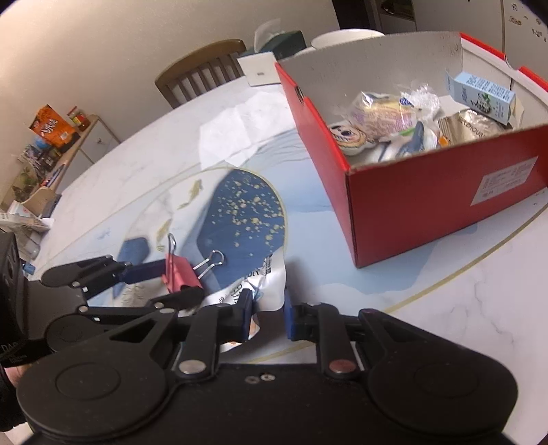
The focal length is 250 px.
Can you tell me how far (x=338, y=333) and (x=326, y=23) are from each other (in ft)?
4.50

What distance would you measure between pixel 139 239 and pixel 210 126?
0.23 m

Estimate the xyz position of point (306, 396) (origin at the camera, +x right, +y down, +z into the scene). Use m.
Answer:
(0.008, 0.036, 0.047)

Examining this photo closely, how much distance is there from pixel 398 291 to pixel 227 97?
19.14 inches

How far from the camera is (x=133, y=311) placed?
0.17m

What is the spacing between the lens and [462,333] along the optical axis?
0.457 feet

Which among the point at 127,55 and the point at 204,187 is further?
the point at 127,55

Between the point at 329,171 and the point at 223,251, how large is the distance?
0.462 feet

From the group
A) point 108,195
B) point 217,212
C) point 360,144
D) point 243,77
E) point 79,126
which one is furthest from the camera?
point 79,126

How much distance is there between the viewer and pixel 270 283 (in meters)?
0.15

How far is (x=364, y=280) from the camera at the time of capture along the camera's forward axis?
19.3 cm

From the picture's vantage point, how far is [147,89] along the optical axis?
98.8cm

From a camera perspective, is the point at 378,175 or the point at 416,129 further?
the point at 416,129

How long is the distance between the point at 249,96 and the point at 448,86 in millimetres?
359

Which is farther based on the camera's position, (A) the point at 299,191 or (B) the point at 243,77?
(B) the point at 243,77

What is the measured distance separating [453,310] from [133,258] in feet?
1.17

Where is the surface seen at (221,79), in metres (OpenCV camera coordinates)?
(-0.223, -0.730, 1.037)

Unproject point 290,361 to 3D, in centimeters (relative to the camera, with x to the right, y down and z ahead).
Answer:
(1.7, 9.8, 17.8)

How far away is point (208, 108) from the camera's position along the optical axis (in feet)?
1.57

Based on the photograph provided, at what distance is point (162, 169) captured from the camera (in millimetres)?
403

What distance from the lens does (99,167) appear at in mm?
563

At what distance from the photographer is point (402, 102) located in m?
0.21

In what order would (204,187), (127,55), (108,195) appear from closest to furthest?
(204,187) → (108,195) → (127,55)
